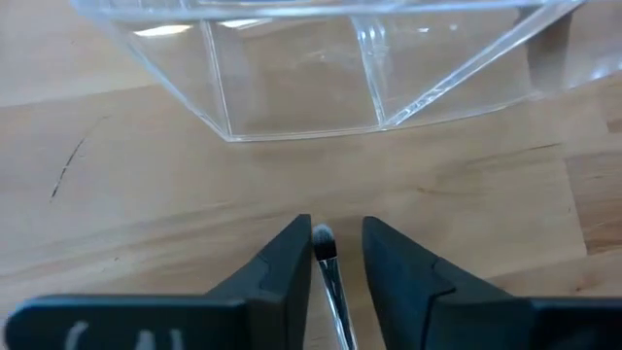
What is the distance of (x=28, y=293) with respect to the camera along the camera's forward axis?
98 millimetres

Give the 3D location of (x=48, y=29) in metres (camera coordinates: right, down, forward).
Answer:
(-0.087, -0.049, 0.102)

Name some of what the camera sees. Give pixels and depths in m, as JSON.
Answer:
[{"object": "holder", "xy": [321, 58], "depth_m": 0.110}, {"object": "thin brush", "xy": [328, 272], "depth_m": 0.106}]

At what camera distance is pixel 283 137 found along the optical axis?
0.352 feet

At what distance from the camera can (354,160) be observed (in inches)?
4.30

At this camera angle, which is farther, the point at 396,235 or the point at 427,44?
the point at 427,44

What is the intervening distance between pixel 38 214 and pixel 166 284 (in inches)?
1.82

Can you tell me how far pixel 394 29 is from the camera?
0.112m

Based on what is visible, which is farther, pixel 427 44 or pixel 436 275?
pixel 427 44

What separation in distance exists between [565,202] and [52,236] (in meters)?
0.177

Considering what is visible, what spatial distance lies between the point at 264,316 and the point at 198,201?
2.86 inches

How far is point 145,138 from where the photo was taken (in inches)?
4.07

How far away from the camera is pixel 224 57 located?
0.350 feet

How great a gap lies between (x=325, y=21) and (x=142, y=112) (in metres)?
0.070

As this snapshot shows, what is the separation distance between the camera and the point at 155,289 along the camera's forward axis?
101 mm

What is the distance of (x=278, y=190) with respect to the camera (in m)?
0.106

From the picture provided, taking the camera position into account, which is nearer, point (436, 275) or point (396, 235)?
point (436, 275)

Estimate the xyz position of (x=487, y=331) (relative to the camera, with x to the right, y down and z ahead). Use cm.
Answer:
(2.5, 2.2, 4.5)
